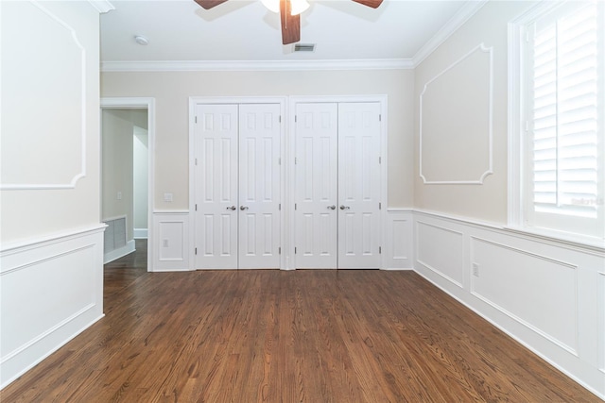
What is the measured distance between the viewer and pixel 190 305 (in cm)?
272

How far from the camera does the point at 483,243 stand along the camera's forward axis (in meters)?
2.47

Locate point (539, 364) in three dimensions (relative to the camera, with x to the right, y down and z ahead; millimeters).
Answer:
(1590, 1098, 1812)

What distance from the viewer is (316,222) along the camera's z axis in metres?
3.90

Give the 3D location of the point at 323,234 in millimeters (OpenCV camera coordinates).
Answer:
(307, 478, 3902)

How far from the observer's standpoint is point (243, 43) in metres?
3.31

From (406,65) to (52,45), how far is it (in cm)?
387

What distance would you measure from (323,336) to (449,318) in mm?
1192

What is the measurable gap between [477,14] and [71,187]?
387 centimetres

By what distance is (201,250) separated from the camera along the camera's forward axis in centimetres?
388

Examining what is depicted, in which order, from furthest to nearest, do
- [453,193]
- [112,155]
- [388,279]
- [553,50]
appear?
1. [112,155]
2. [388,279]
3. [453,193]
4. [553,50]

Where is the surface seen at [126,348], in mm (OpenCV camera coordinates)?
(-1302, 1089, 1994)

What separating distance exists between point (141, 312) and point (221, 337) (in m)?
0.99

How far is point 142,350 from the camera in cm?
197

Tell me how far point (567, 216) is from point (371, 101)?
2693 mm

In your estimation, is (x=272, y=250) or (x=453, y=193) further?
(x=272, y=250)

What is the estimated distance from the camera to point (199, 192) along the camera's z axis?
387 centimetres

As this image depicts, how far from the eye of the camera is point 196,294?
9.82 ft

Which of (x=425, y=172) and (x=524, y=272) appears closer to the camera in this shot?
(x=524, y=272)

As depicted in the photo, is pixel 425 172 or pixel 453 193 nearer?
pixel 453 193

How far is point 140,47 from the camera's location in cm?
336

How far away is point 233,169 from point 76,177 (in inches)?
74.9

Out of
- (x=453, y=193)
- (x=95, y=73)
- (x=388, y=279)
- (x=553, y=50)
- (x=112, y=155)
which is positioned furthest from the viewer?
(x=112, y=155)
